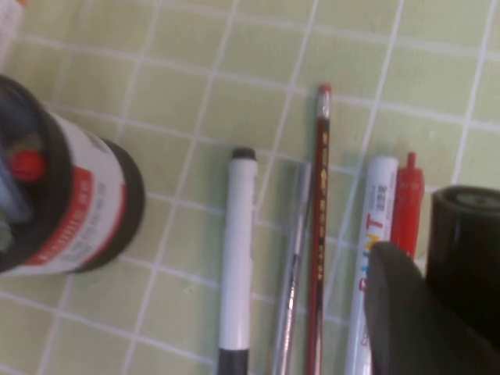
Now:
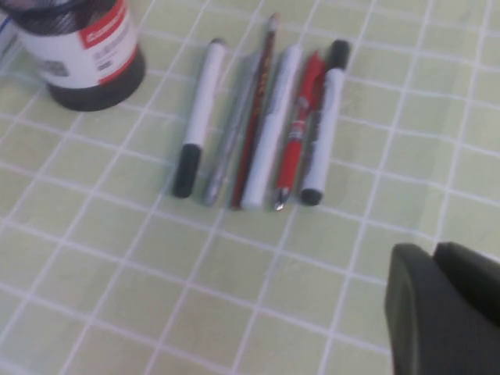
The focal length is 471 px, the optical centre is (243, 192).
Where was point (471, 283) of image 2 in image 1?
on the gripper
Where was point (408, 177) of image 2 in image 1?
out of view
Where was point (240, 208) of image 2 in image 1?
out of view
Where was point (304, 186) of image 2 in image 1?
out of view
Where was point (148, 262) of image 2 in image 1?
out of view
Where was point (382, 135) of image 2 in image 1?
out of view
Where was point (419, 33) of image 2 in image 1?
out of view
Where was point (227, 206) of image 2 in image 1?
out of view
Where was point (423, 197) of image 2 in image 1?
out of view
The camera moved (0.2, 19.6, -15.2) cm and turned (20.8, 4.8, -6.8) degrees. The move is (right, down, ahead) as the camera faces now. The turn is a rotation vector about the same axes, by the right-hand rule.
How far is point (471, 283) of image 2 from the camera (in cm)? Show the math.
Match in image 1: it moves with the camera, so can't triangulate
Estimated depth ≈ 9.6 cm
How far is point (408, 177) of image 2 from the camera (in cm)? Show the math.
Match in image 1: out of view, so can't triangulate
Estimated depth ≈ 34.0 cm
